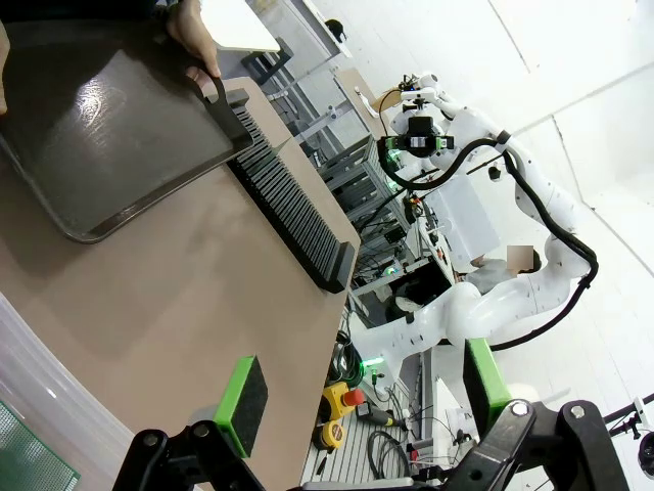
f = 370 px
What's the z-distance of pixel (129, 345) from the camera? No need to be exact. Use a full sentence.
Answer:
In this image, the depth of pixel (129, 345) is roughly 0.4 meters.
I want to know how far pixel (534, 115) is from the camera. No need to be exact. Use a full sentence.
Answer:
The range from the camera to pixel (534, 115) is 3.5 meters.
distance camera pixel (493, 378)
No need to be exact. Use a full sentence.
Answer:
From where the picture was taken, pixel (493, 378) is about 0.1 meters away.
